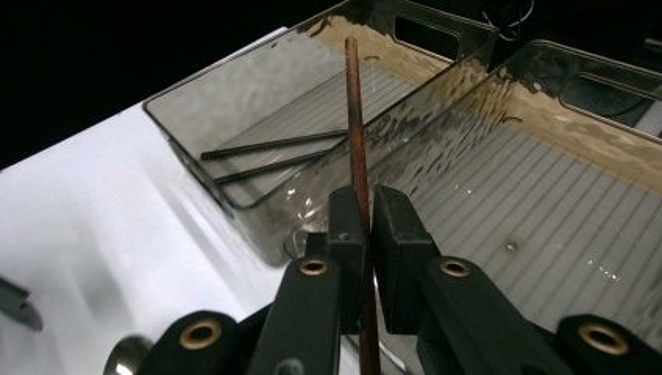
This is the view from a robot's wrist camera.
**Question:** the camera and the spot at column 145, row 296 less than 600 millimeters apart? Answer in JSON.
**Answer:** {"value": true}

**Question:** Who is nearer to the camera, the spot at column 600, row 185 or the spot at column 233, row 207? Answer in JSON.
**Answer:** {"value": "spot at column 233, row 207"}

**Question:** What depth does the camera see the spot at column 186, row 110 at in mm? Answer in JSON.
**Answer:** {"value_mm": 295}

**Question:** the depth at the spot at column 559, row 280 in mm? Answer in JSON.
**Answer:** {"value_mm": 217}

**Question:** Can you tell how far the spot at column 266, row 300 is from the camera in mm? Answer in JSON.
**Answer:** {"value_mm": 232}

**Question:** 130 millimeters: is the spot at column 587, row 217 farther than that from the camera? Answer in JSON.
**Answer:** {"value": true}

